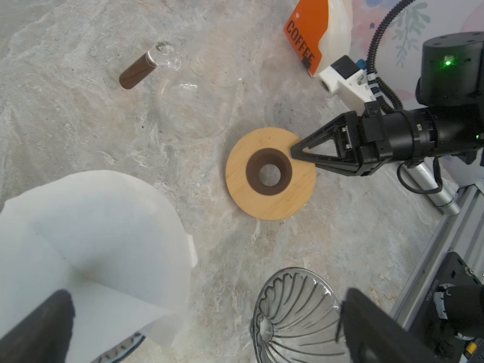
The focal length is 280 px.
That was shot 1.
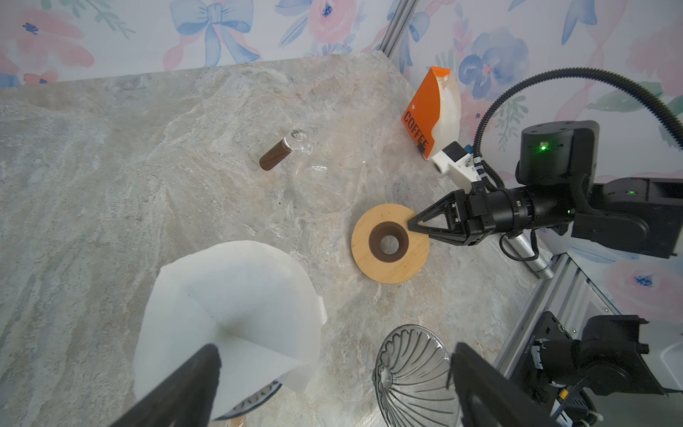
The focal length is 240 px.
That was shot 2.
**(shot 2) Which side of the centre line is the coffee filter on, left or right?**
Left.

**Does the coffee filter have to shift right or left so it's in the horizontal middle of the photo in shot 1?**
Right.

